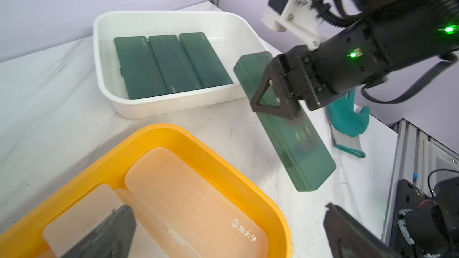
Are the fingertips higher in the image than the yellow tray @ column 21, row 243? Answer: yes
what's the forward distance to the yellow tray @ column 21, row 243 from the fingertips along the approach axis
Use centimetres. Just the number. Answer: 5.0
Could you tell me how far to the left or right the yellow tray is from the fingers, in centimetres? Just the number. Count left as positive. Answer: +21.0
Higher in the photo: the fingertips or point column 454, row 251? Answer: the fingertips
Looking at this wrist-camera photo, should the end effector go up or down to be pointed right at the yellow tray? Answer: down
